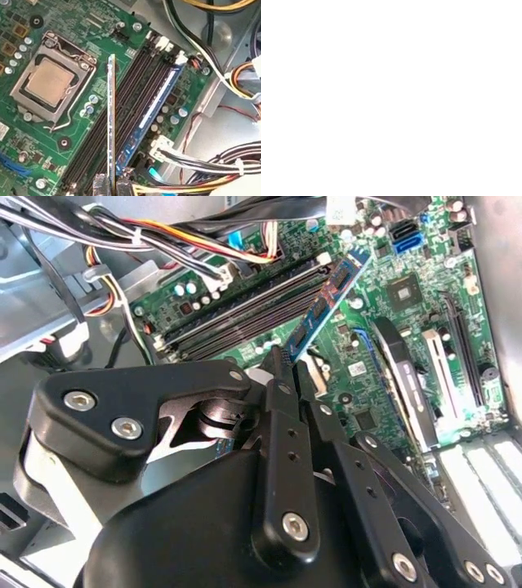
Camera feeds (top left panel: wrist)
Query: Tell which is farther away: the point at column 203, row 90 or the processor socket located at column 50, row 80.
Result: The point at column 203, row 90
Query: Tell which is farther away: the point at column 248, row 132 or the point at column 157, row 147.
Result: The point at column 248, row 132
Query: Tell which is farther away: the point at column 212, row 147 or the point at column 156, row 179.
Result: The point at column 212, row 147
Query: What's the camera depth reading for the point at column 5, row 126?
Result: Approx. 0.258 m
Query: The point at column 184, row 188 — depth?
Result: Approx. 0.238 m
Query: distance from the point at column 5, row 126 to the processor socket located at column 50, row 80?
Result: Approx. 0.055 m
